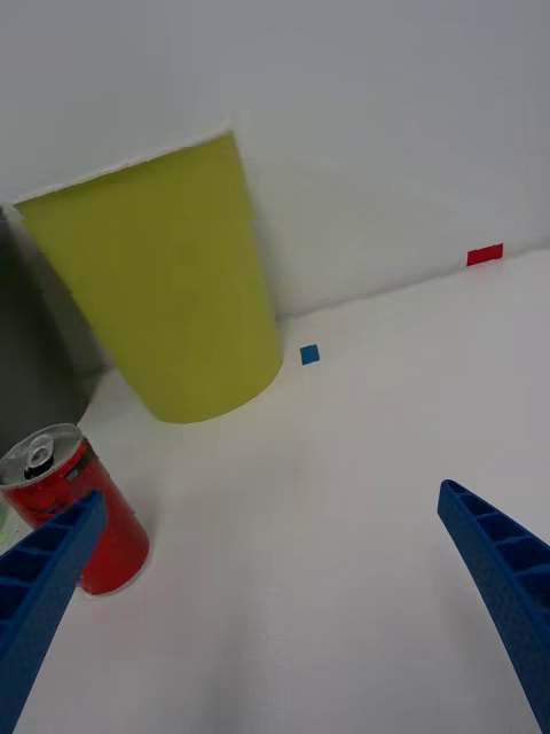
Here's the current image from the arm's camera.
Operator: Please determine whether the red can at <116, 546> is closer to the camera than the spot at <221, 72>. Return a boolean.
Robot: true
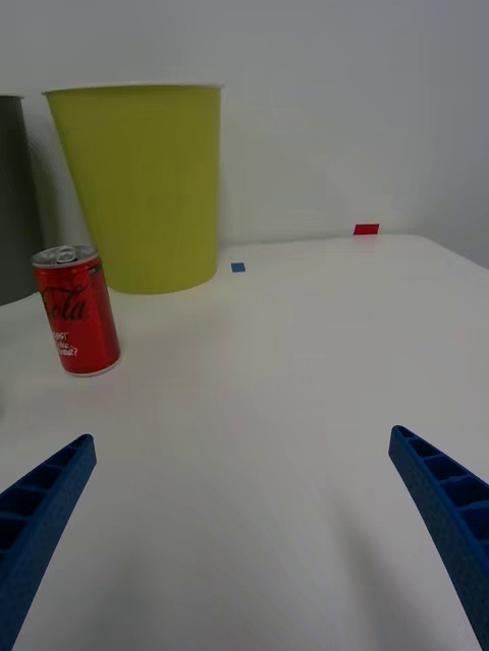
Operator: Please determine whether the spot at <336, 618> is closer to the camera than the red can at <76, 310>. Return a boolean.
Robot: true
